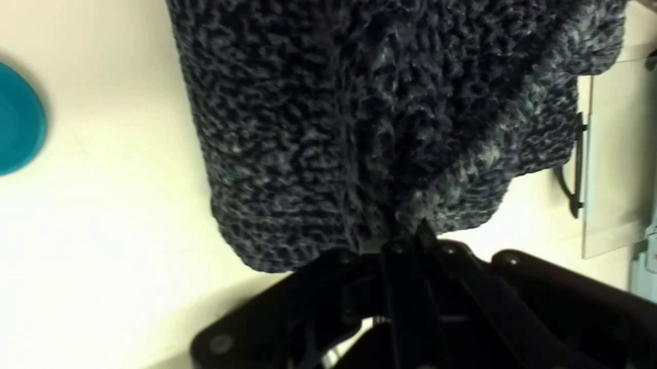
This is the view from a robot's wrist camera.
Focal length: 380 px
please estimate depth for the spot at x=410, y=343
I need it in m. 0.077 m
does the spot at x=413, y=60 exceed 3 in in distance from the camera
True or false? true
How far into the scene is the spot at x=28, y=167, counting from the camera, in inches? 12.7 in
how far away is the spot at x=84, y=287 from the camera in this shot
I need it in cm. 36.0 cm
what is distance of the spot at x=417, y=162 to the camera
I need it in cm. 15.1 cm
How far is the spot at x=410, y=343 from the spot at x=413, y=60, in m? 0.116 m
